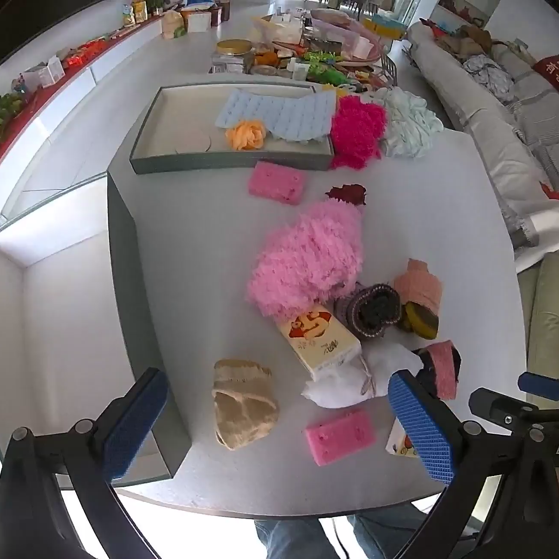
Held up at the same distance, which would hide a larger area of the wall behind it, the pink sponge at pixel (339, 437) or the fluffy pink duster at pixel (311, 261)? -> the fluffy pink duster
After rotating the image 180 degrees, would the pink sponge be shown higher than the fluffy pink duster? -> yes
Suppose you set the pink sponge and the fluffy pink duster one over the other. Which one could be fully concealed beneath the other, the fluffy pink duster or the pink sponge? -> the pink sponge
